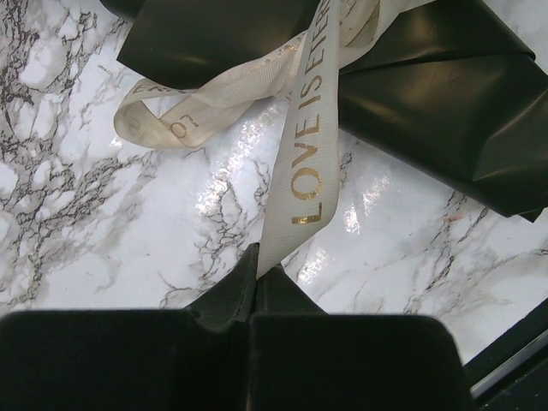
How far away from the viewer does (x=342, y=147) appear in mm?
213

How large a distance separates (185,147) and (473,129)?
152 mm

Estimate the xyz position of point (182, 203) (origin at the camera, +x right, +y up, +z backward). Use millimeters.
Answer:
(-66, 4, -235)

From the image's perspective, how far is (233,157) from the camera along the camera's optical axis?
22.2 cm

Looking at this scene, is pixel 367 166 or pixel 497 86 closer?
pixel 497 86

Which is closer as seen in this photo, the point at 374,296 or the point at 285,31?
the point at 285,31

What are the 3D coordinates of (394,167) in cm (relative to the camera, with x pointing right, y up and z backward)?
(7.6, 2.7, -21.4)

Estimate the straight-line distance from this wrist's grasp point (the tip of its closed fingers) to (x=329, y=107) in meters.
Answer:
0.07

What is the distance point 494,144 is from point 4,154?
0.31 metres

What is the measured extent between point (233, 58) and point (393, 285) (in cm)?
18.2

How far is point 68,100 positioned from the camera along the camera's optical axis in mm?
222

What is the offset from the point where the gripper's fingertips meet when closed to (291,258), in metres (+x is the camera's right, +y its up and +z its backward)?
(0.017, -0.016, -0.090)

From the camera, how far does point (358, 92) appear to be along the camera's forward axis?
16.5 cm

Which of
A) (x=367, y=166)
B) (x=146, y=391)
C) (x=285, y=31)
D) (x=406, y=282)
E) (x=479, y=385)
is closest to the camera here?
(x=146, y=391)

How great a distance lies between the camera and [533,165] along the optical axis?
171 millimetres

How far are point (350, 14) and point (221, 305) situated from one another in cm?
13.3

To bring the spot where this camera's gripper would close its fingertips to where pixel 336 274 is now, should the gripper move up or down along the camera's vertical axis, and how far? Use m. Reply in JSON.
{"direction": "down", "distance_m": 0.028}

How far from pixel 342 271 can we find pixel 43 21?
10.02 inches

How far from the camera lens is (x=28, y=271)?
0.27 m

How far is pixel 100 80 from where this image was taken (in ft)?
0.71

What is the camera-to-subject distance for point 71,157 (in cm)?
23.3

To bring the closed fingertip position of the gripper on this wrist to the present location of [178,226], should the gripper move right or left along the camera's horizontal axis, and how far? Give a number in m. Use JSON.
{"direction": "left", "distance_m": 0.064}

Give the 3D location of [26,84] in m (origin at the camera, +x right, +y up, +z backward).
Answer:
(-0.167, 0.084, -0.221)

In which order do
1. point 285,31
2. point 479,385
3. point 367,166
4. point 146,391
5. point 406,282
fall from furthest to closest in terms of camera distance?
point 479,385, point 406,282, point 367,166, point 285,31, point 146,391

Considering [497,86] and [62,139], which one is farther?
[62,139]

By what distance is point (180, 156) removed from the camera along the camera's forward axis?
0.23m

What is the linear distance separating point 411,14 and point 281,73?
6.3 cm
